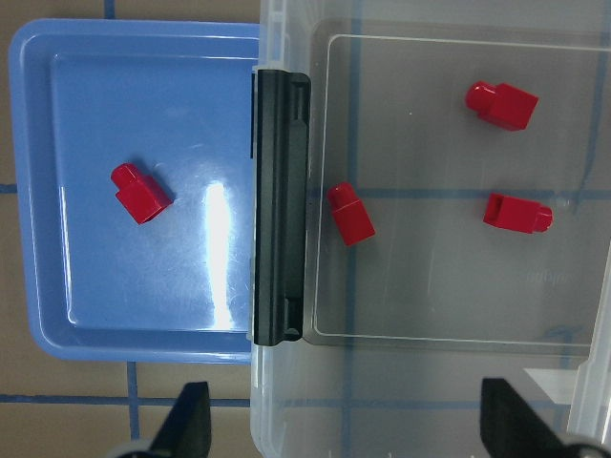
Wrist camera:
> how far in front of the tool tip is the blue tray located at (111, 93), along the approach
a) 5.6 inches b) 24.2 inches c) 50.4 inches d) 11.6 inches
d
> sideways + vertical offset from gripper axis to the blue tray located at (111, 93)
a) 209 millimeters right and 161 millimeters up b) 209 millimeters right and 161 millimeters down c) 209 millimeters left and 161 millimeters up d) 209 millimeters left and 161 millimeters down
c
